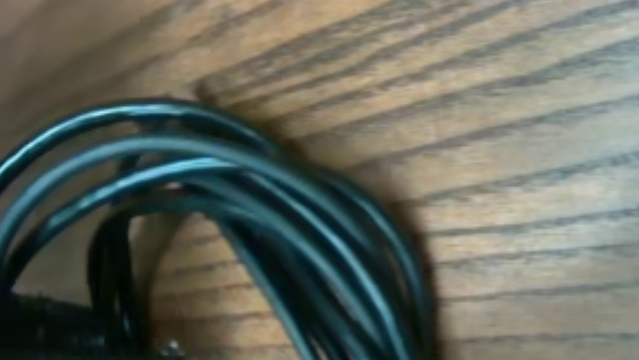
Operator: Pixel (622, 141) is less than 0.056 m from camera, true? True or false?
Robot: false
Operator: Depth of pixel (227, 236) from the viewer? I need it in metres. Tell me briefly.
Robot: Estimated at 0.171 m.
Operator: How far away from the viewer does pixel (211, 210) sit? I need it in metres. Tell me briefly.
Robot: About 0.170 m from the camera.
